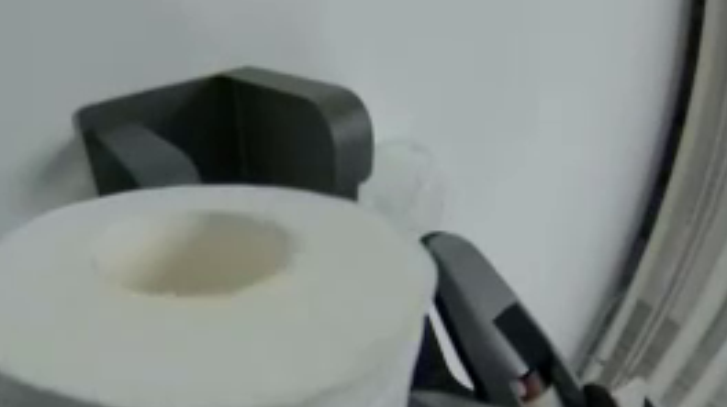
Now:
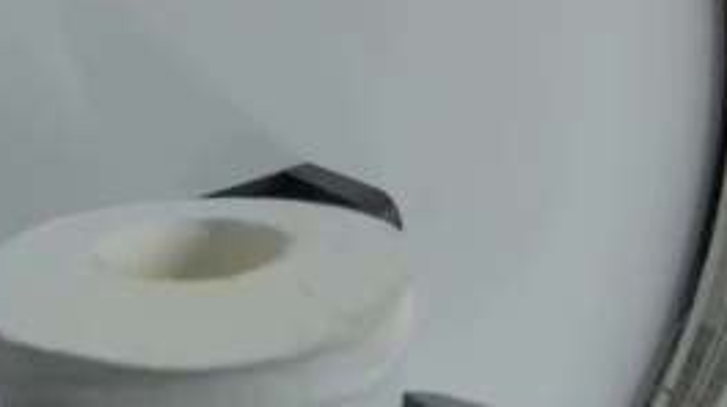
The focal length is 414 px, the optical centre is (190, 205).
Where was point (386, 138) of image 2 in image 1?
[354, 54]
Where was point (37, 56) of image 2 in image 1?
out of view
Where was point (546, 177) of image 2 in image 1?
[524, 129]
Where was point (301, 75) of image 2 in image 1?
out of view
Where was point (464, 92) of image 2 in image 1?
[446, 13]
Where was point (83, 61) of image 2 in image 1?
out of view
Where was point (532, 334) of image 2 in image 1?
hidden
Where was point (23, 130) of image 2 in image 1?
out of view
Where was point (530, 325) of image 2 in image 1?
hidden
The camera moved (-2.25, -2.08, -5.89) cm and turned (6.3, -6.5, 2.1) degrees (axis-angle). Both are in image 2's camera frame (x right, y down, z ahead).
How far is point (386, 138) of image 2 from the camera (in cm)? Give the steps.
Same point in image 1: (354, 54)
Lens distortion: too large to triangulate
Depth ≈ 29.1 cm
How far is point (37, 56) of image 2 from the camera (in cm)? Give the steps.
Same point in image 1: out of view, so can't triangulate
Depth ≈ 21.6 cm
